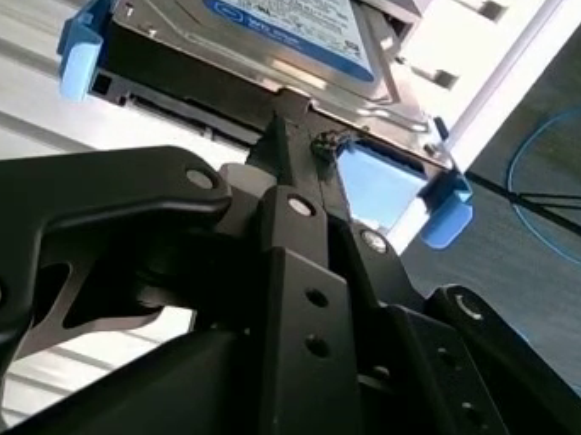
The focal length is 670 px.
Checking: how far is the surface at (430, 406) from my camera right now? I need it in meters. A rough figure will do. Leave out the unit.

0.08

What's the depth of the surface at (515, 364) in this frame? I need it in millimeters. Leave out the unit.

109

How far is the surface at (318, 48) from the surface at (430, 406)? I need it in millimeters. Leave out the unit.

145

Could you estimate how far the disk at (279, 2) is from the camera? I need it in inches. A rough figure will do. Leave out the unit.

9

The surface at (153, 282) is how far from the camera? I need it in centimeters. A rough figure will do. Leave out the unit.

11

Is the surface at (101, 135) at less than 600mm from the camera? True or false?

true

